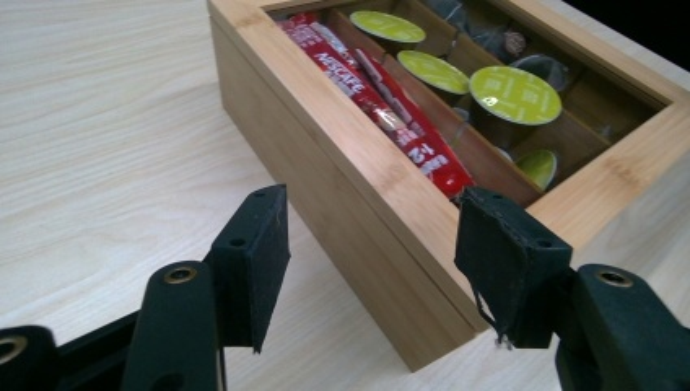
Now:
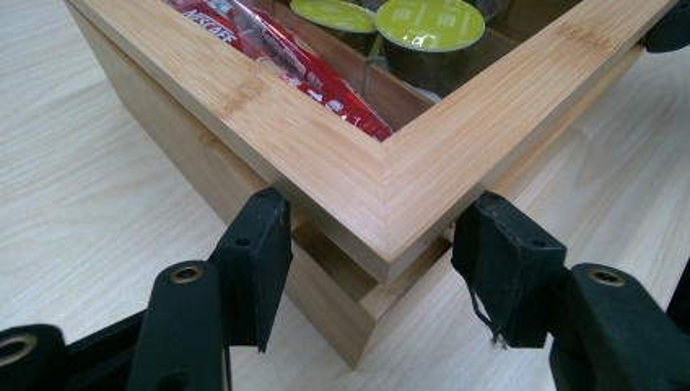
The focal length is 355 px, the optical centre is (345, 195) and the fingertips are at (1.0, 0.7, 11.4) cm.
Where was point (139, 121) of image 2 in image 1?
[237, 126]
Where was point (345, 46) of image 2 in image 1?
[442, 102]
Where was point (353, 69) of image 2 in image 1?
[447, 123]
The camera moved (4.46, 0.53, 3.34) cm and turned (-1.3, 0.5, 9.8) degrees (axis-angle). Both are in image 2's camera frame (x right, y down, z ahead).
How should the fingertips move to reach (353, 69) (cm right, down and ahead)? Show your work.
Same point in image 1: (447, 123)
Lens distortion: small
With the camera's turn undone = (447, 123) rotated by (1.3, -0.5, -9.8) degrees = (430, 99)
Shift in x = 430 - 353 = 77 px
Pixels from centre = 430 - 345 = 85 px
Depth = (focal length × move right - pixels from centre × move ahead) / shift = (355 × 4.46 - 85 × 3.34) / 77 = (1583.3 - 283.9) / 77 = 1299.4 / 77 = 16.9 cm
Right of the camera = (x - centre x) × depth / focal length = (353 - 345) × 16.9 / 355 = 0.4 cm
Down from the camera = (y - centre y) × depth / focal length = (69 - 195) × 16.9 / 355 = -6.0 cm
Offset = (right, down, depth) - fingertips = (0.4, -6.0, 16.9) - (1.0, 0.7, 11.4) = (-0.6, -6.7, 5.5) cm
Between the fingers? no
